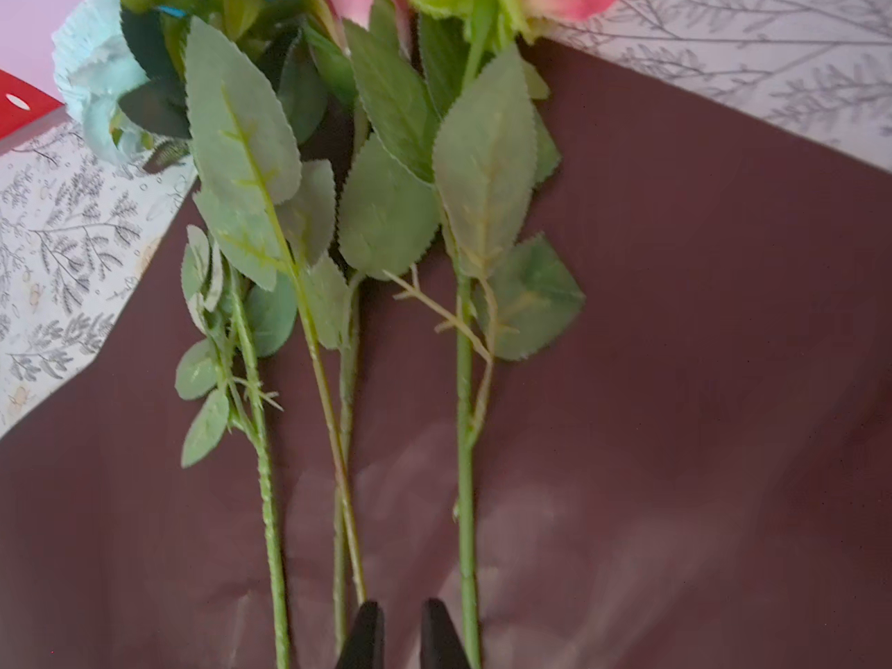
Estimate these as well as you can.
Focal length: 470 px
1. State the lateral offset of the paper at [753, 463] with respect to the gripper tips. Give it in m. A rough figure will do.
0.10 to the right
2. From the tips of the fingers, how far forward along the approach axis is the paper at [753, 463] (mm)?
41
